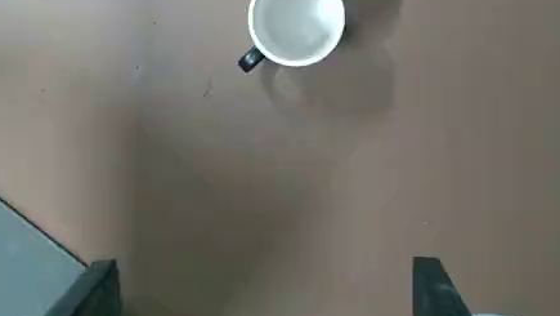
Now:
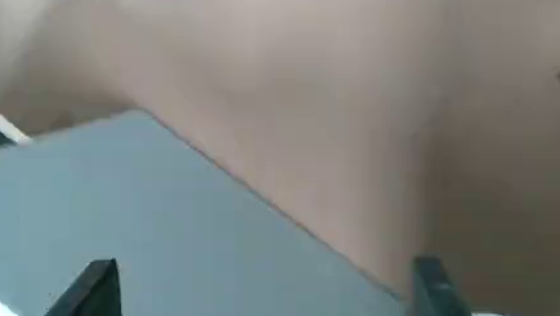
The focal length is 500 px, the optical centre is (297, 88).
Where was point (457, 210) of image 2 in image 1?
[157, 185]
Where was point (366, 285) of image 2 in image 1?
[64, 258]
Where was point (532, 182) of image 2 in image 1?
[226, 159]
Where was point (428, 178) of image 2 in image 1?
[129, 153]
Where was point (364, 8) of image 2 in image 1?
out of view
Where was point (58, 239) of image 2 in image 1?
out of view
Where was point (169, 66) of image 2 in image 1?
out of view
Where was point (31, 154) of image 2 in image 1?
out of view
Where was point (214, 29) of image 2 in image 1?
out of view
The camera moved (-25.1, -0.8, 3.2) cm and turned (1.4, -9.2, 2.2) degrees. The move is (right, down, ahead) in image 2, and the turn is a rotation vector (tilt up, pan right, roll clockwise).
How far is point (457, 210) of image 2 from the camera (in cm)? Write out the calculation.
Same point in image 1: (157, 185)
Lens distortion: small
Corrected for the turn = (157, 185) rotated by (-1.4, 9.2, -2.2) degrees = (244, 198)
Parallax in x = 244 - 457 = -213 px
Pixels from centre = 244 - 297 = -53 px
Depth = (focal length * move right - pixels from centre * move ahead) / parallax = (500 * (-25.1) - (-53) * 3.2) / (-213) = (-12550 - (-169.6)) / (-213) = -12380.4 / (-213) = 58.1 cm
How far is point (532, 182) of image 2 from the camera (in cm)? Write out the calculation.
Same point in image 1: (226, 159)
Lens distortion: small
Corrected for the turn = (226, 159) rotated by (-1.4, 9.2, -2.2) degrees = (310, 172)
Parallax in x = 310 - 532 = -222 px
Pixels from centre = 310 - 297 = 13 px
Depth = (focal length * move right - pixels from centre * move ahead) / parallax = (500 * (-25.1) - 13 * 3.2) / (-222) = (-12550 - 41.6) / (-222) = -12591.6 / (-222) = 56.7 cm
